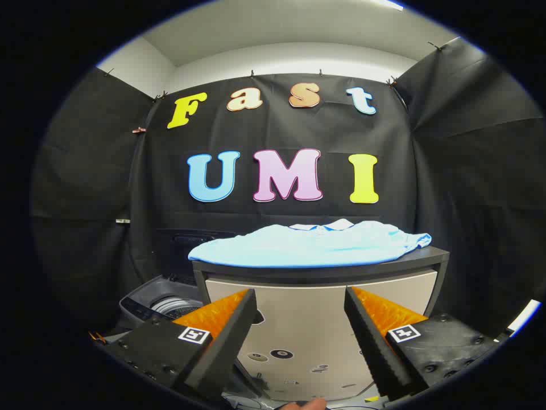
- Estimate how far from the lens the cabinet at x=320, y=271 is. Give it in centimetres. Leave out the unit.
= 23.0
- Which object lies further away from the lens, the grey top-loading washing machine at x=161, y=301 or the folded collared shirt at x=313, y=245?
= grey top-loading washing machine
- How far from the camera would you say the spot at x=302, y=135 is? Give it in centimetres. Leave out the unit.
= 97.0
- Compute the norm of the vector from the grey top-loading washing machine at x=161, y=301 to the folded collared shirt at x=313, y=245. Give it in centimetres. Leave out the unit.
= 65.4
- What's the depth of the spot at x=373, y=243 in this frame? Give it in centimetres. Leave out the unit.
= 26.9
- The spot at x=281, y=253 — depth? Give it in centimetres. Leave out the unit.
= 27.2
